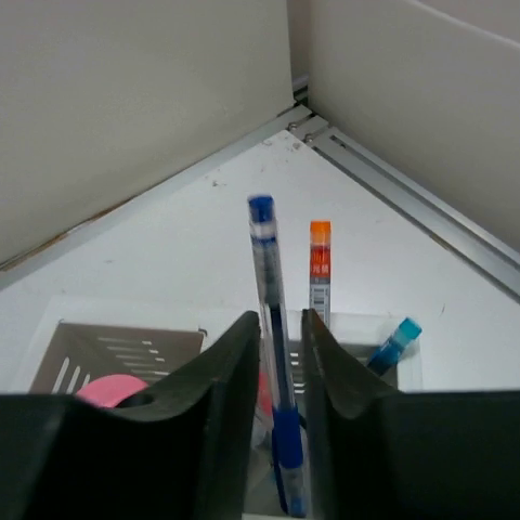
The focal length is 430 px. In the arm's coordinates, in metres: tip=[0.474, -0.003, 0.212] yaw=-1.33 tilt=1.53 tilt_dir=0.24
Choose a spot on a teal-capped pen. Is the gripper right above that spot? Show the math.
Teal-capped pen: at (397, 340)
Where the gripper would land: (305, 454)
Offset right in the picture ≈ 0.047 m
Offset up in the picture ≈ 0.012 m
Picture right, in the arm's axes = (cos(yaw), sin(yaw)) = (cos(-1.33), sin(-1.33)) = (0.238, -0.971)
Picture up, in the arm's axes = (-sin(yaw), cos(yaw)) = (0.971, 0.238)
Move = offset right · picture right + offset up · picture up = 0.047 · (0.238, -0.971) + 0.012 · (0.971, 0.238) = (0.023, -0.043) m
Goal = tip + move = (0.474, -0.003) + (0.023, -0.043) = (0.497, -0.046) m
Distance to move = √(0.023² + (-0.043)²) = 0.049 m
Lined up (within 0.02 m)? 0.049 ≥ 0.02, so no
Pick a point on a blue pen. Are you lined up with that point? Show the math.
Blue pen: at (272, 325)
Where the gripper would land: (305, 454)
Offset right in the picture ≈ -0.003 m
Offset up in the picture ≈ 0.001 m
Picture right, in the arm's axes = (cos(yaw), sin(yaw)) = (cos(-1.33), sin(-1.33)) = (0.238, -0.971)
Picture up, in the arm's axes = (-sin(yaw), cos(yaw)) = (0.971, 0.238)
Move = offset right · picture right + offset up · picture up = -0.003 · (0.238, -0.971) + 0.001 · (0.971, 0.238) = (0.000, 0.003) m
Goal = tip + move = (0.474, -0.003) + (0.000, 0.003) = (0.474, 0.000) m
Distance to move = √(0.000² + 0.003²) = 0.003 m
Lined up (within 0.02 m)? 0.003 < 0.02, so yes
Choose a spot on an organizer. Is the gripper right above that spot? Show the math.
Organizer: at (109, 347)
Where the gripper would land: (305, 454)
Offset right in the picture ≈ -0.096 m
Offset up in the picture ≈ 0.026 m
Picture right, in the arm's axes = (cos(yaw), sin(yaw)) = (cos(-1.33), sin(-1.33)) = (0.238, -0.971)
Picture up, in the arm's axes = (-sin(yaw), cos(yaw)) = (0.971, 0.238)
Move = offset right · picture right + offset up · picture up = -0.096 · (0.238, -0.971) + 0.026 · (0.971, 0.238) = (0.002, 0.099) m
Goal = tip + move = (0.474, -0.003) + (0.002, 0.099) = (0.476, 0.096) m
Distance to move = √(0.002² + 0.099²) = 0.099 m
Lined up (within 0.02 m)? 0.099 ≥ 0.02, so no
